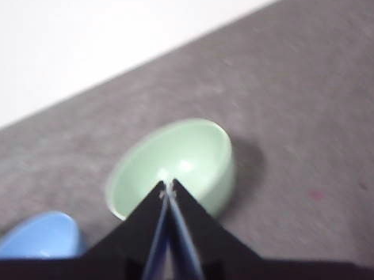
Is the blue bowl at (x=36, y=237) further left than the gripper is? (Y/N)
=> Y
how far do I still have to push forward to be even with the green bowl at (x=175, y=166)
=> 0.255 m or so.
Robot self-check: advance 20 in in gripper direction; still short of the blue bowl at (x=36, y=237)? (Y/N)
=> N
